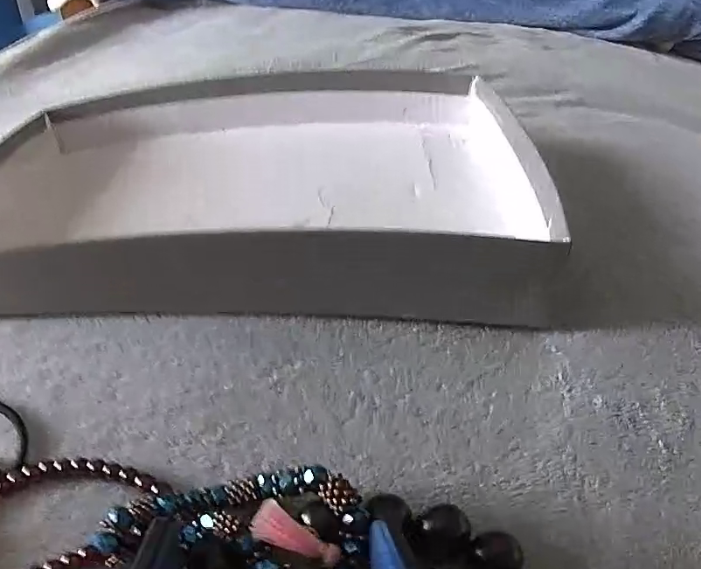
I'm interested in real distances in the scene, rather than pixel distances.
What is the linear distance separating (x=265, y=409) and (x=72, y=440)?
0.062 meters

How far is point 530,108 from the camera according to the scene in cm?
39.4

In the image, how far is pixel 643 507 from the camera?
0.421 ft

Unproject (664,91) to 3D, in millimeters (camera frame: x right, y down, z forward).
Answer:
(358, -237, 510)

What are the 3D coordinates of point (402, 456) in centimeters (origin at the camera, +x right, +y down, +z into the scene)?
(1.5, 4.7, 14.4)

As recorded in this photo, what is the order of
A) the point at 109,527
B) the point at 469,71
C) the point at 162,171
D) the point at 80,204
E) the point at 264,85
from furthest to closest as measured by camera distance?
the point at 469,71
the point at 264,85
the point at 162,171
the point at 80,204
the point at 109,527

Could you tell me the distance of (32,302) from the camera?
0.188 m

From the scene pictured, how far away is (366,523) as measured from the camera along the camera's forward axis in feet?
0.370

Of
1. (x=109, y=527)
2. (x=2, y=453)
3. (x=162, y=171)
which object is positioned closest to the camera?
(x=109, y=527)

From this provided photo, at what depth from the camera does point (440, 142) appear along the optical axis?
0.308 m

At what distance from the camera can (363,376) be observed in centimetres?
16.8

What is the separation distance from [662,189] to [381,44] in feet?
1.140

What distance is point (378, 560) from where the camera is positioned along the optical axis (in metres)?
0.102

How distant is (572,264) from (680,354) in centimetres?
6.2

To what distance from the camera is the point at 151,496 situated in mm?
126

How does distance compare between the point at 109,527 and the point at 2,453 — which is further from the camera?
the point at 2,453

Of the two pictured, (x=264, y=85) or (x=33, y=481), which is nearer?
(x=33, y=481)

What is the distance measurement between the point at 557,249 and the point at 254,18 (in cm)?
72.5

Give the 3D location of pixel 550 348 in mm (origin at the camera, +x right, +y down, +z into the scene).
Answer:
(70, 19, 179)

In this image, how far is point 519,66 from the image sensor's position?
49.7 centimetres

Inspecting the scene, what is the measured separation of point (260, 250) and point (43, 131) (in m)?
0.258

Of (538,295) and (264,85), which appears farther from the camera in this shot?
(264,85)

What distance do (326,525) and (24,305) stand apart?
156mm
